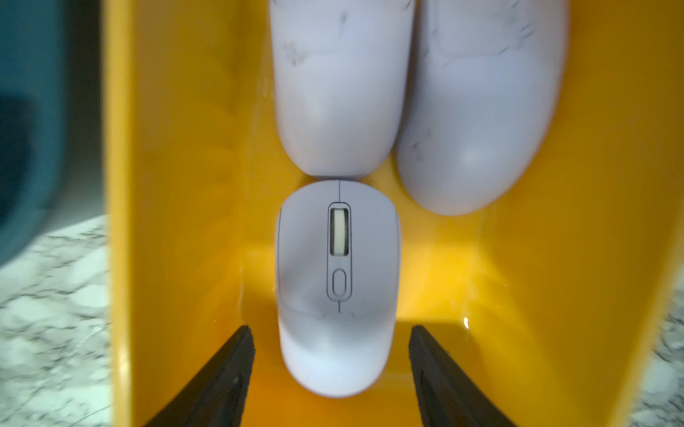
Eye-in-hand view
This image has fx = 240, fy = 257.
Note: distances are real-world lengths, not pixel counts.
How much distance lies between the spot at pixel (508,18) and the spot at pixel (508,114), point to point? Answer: 3.0 centimetres
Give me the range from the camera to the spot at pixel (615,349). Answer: 8.6 centimetres
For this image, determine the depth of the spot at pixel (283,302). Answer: 9.3 centimetres
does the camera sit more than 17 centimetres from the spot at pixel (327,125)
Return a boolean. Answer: false
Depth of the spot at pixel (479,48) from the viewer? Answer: 8.4 centimetres
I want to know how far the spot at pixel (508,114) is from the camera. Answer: 9.0 centimetres
